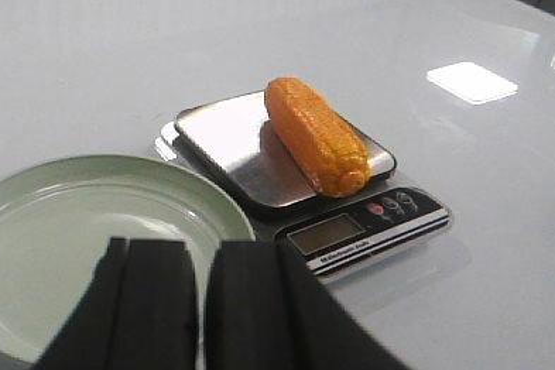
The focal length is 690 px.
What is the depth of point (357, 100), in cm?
69.5
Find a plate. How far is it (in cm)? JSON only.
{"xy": [20, 256], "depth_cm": 45.5}
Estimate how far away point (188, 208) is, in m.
0.51
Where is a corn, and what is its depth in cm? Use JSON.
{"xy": [326, 148], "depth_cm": 47.7}
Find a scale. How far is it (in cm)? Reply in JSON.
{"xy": [226, 141], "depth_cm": 53.9}
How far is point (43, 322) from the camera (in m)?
0.41
